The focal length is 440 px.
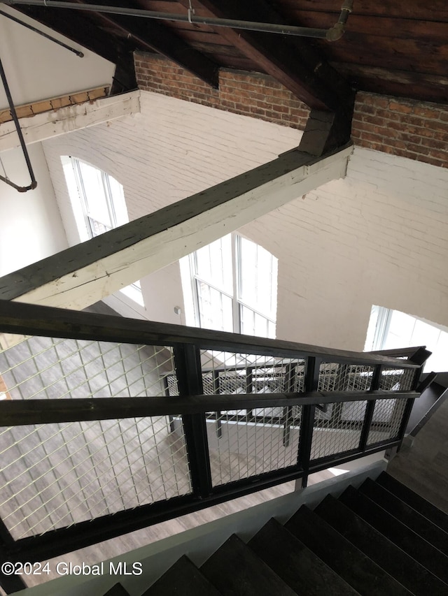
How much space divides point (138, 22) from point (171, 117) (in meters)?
1.35

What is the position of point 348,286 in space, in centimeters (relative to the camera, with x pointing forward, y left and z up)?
(434, -123, 11)

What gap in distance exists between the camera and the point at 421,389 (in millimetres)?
3754

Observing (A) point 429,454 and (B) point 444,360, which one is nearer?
(A) point 429,454

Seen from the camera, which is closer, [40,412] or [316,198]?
[40,412]

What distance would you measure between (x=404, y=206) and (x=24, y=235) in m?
6.83

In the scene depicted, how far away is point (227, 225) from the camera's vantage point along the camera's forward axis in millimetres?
2961

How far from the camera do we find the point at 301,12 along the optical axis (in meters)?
2.63

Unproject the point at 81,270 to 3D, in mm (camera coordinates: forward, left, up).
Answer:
(2229, 719, 138)

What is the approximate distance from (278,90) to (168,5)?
1.12 meters

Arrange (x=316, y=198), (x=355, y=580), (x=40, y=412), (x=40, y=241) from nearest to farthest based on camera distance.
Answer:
(x=40, y=412) → (x=355, y=580) → (x=316, y=198) → (x=40, y=241)

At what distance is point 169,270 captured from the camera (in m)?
6.69

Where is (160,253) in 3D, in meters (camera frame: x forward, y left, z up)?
(2.66, 0.38, 0.27)

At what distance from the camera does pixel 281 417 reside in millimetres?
2756

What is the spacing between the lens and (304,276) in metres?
4.73

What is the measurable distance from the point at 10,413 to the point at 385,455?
10.9 ft

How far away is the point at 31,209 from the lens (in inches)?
316

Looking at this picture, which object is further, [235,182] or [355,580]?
[235,182]

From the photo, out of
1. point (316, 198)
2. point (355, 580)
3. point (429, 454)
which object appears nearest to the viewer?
point (355, 580)

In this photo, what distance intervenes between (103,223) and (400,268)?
563 cm

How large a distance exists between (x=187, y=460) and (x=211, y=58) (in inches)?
150

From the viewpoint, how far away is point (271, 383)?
340 cm

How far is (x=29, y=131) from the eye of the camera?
4773mm
